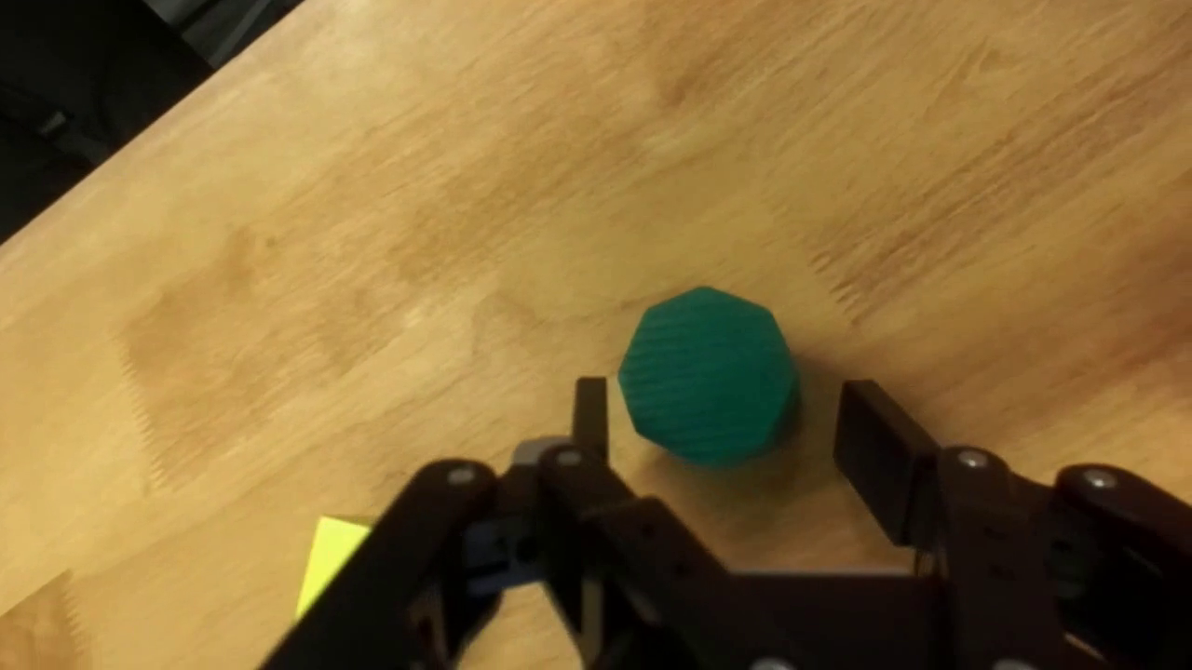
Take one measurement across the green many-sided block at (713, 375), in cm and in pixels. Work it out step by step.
Actual span ≈ 3.7 cm
Edges: (679, 456), (746, 300)
Span in the image = √((746 - 679)² + (456 - 300)²) = 170 px
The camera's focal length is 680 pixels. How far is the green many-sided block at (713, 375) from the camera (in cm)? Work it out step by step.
Depth = focal length · actual span / span in the image = 680 · 3.7 / 170 = 14.8 cm
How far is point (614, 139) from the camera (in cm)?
21.1
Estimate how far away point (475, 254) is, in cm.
21.8
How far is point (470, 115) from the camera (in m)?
0.230
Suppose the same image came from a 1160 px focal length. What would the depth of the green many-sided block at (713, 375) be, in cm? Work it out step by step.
Depth = focal length · actual span / span in the image = 1160 · 3.7 / 170 = 25.2 cm
